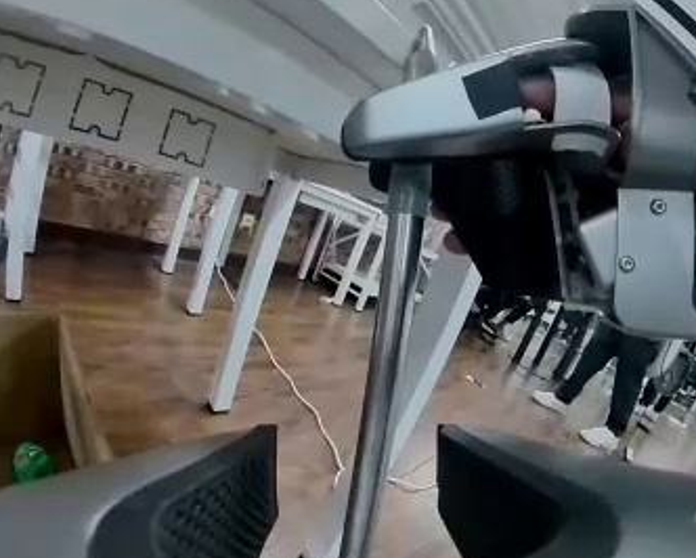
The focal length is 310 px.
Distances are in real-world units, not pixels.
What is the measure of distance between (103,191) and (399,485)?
6.406 ft

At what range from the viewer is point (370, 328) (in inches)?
79.70

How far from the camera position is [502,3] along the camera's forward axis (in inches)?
81.76

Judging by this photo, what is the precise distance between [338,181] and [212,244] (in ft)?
2.786

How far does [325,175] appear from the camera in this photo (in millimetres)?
606

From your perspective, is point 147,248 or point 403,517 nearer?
point 403,517

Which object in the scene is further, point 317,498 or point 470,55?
point 470,55

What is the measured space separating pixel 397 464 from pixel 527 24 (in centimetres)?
350.9

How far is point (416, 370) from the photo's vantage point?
1.347 ft

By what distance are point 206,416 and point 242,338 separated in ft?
0.825

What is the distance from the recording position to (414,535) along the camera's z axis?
2.055ft

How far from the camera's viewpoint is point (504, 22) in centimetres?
230.3

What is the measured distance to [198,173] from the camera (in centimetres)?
47.0

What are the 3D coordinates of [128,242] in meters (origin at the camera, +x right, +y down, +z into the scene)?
(-1.295, -0.218, 1.651)

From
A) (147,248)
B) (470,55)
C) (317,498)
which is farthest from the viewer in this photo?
(470,55)

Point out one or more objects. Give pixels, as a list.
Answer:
- thin broom handle [384, 361]
- glossy wood floor [149, 349]

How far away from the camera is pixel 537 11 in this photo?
6.461 feet

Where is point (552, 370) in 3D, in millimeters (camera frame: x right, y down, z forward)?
(1914, 857, 2590)
